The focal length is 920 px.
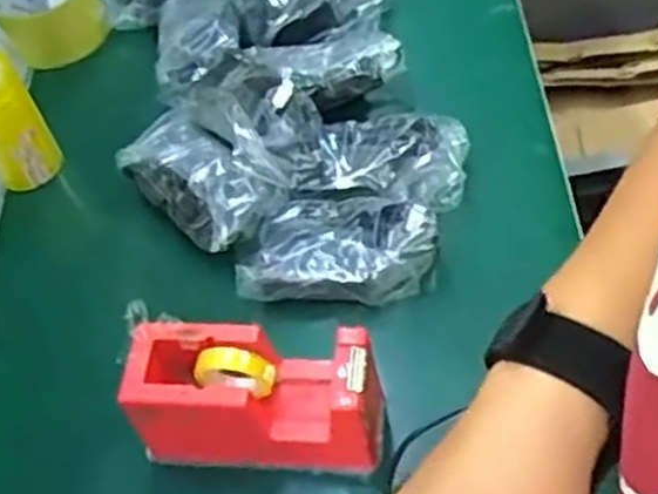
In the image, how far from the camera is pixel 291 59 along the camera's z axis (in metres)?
0.667

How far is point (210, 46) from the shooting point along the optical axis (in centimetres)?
67.4

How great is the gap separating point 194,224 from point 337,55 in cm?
16.9

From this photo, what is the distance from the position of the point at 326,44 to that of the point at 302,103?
0.116 metres

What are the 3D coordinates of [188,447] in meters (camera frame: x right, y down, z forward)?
(-0.078, 0.111, 0.517)

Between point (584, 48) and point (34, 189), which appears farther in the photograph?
point (584, 48)

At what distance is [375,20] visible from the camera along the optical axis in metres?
0.716

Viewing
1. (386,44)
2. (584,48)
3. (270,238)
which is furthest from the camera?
(584,48)

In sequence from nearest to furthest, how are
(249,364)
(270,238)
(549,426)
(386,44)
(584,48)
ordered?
1. (549,426)
2. (249,364)
3. (270,238)
4. (386,44)
5. (584,48)

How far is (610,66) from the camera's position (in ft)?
3.293

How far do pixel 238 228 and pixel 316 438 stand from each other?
6.27 inches

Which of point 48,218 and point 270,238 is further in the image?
point 48,218

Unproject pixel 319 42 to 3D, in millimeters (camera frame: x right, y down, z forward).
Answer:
(-7, -155, 691)

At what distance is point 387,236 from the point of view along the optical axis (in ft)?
1.850

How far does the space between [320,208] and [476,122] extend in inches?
5.10

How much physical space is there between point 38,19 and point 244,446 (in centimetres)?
39.8

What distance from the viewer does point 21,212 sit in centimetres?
68.6

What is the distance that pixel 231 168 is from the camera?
604mm

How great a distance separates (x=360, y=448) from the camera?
1.628 feet

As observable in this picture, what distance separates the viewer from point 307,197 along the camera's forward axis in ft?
1.958

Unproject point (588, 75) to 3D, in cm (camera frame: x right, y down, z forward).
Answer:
(28.9, -19.1, 100.8)

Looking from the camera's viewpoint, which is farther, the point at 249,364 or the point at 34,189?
the point at 34,189

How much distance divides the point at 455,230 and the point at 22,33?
384mm
